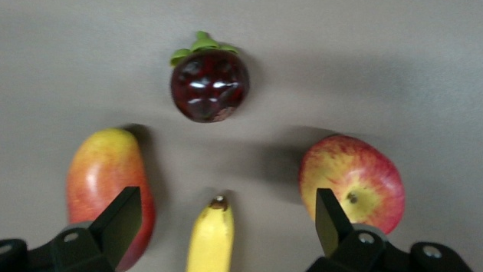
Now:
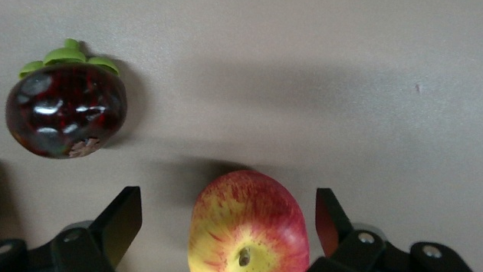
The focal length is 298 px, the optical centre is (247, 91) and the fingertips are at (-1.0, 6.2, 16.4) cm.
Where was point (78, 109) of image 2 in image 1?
[220, 84]
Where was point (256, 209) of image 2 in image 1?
[363, 161]
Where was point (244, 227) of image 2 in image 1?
[354, 173]
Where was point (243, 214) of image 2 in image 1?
[353, 164]
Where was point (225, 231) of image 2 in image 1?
[339, 176]
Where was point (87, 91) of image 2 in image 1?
[225, 71]
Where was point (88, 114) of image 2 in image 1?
[226, 88]
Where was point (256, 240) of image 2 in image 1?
[363, 185]
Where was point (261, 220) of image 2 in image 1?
[368, 169]
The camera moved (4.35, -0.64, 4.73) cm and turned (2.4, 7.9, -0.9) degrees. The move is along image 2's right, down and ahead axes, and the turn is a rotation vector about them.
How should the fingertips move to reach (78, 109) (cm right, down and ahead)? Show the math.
Same point in image 1: (220, 84)
Lens distortion: small
With the camera's turn undone = (220, 84) rotated by (-2.4, -7.9, 0.9) degrees = (178, 96)
Disparity in x = 178 - 78 = 100 px
Pixels from centre = 178 - 247 = -69 px
Depth = (focal length * move right - pixels from centre * move ahead) / disparity = (298 * 4.35 - (-69) * 4.73) / 100 = (1296.3 - (-326.37)) / 100 = 1622.67 / 100 = 16.2 cm
Right of the camera = (x - centre x) * depth / focal length = (78 - 247) * 16.2 / 298 = -9.2 cm
Down from the camera = (y - centre y) * depth / focal length = (109 - 91) * 16.2 / 298 = 1.0 cm
From the fingertips = (right, down, depth) - fingertips = (-9.2, 1.0, 16.2) - (-1.0, 6.2, 16.4) = (-8.2, -5.2, -0.2) cm
Between the fingers? no
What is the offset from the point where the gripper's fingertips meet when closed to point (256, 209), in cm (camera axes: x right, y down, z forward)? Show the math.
Same point in image 1: (363, 161)
Lens distortion: small
With the camera's turn undone = (363, 161) rotated by (-2.4, -7.9, 0.9) degrees = (318, 173)
Disparity in x = 318 - 256 = 62 px
Pixels from centre = 318 - 247 = 71 px
Depth = (focal length * move right - pixels from centre * move ahead) / disparity = (298 * 4.35 - 71 * 4.73) / 62 = (1296.3 - 335.83) / 62 = 960.47 / 62 = 15.5 cm
Right of the camera = (x - centre x) * depth / focal length = (256 - 247) * 15.5 / 298 = 0.5 cm
Down from the camera = (y - centre y) * depth / focal length = (209 - 91) * 15.5 / 298 = 6.1 cm
From the fingertips = (right, down, depth) - fingertips = (0.5, 6.1, 15.5) - (-1.0, 6.2, 16.4) = (1.5, -0.1, -0.9) cm
Between the fingers? yes
